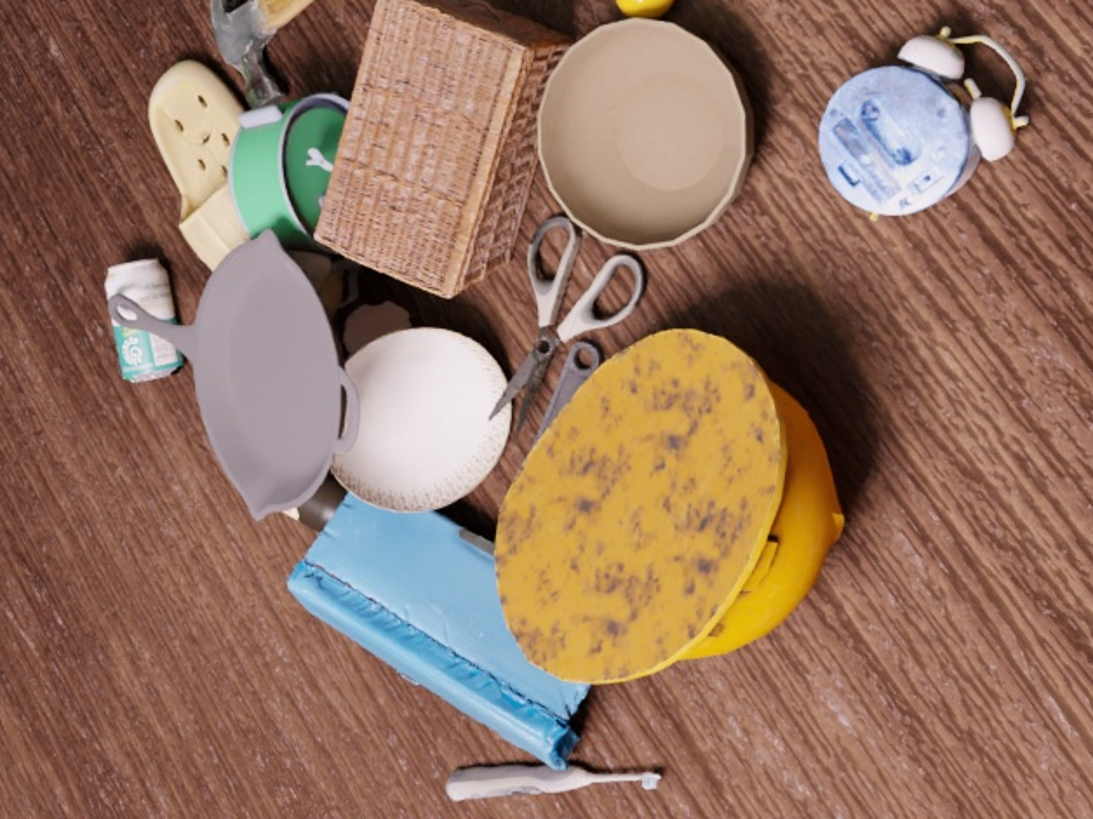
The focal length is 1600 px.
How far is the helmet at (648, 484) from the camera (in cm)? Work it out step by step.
Edge pixels: (661, 330), (659, 671)
Actual span parallel to the image plane: about 21.9 cm
Apparent span = sqrt((661 - 659)^2 + (671 - 330)^2) = 341 px
Depth = focal length * actual span / apparent span = 1600 * 21.9 / 341 = 102.8 cm
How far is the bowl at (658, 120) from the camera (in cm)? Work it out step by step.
Edge pixels: (643, 18), (643, 249)
Actual span parallel to the image plane: about 15.4 cm
Apparent span = 249 - 18 = 231 px
Depth = focal length * actual span / apparent span = 1600 * 15.4 / 231 = 106.7 cm
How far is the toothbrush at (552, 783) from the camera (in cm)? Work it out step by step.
Edge pixels: (445, 786), (659, 773)
Actual span parallel to the image plane: about 15.8 cm
Apparent span = sqrt((659 - 445)^2 + (786 - 773)^2) = 214 px
Depth = focal length * actual span / apparent span = 1600 * 15.8 / 214 = 118.1 cm
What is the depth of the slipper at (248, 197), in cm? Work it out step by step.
Edge pixels: (331, 92), (331, 309)
Actual span parallel to the image plane: about 17.7 cm
Apparent span = 309 - 92 = 217 px
Depth = focal length * actual span / apparent span = 1600 * 17.7 / 217 = 130.5 cm
